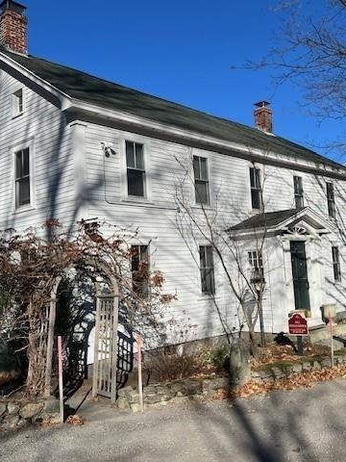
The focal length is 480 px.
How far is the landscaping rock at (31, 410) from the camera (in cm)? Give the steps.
Endpoints: (20, 415), (42, 403)
Real span ≈ 38.7 cm
Span in the image = √((42 - 20)² + (415 - 403)²) = 25 px
Depth = focal length × real span / span in the image = 480 × 38.7 / 25 = 743.0 cm
